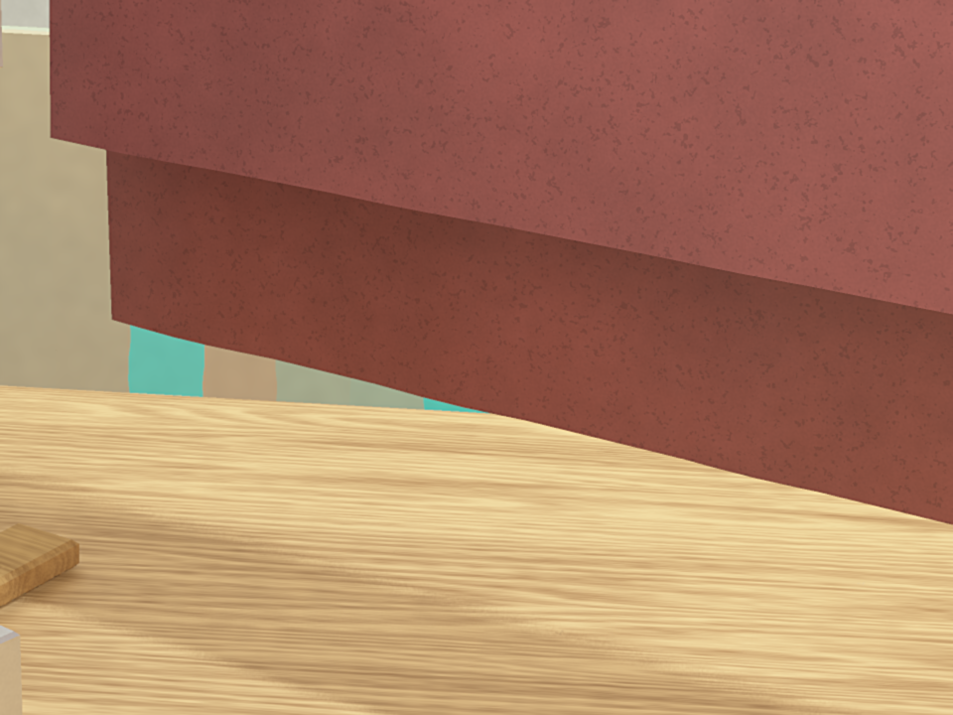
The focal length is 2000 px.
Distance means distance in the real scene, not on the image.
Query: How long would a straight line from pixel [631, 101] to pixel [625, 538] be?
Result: Roughly 34.5 cm
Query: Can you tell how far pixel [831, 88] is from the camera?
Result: Roughly 47.0 cm
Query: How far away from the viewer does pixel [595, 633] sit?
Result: Roughly 73.2 cm
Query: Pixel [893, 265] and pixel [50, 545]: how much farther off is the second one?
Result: Roughly 27.8 cm
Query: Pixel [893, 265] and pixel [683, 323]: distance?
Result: Roughly 7.6 cm
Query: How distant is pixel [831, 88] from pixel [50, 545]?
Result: Roughly 39.6 cm
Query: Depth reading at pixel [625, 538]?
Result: Roughly 81.2 cm
